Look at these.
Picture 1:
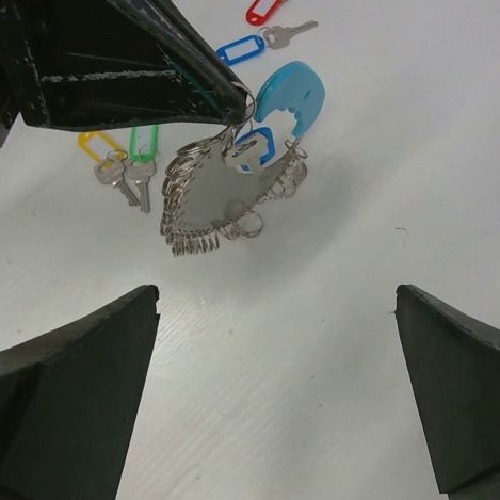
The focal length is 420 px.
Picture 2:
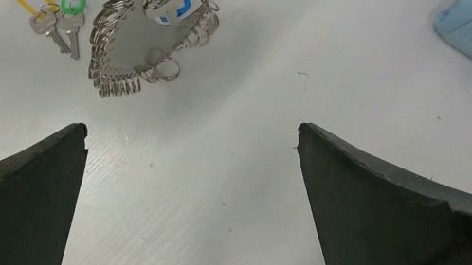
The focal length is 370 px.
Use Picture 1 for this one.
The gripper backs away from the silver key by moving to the right.
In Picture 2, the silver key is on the left.
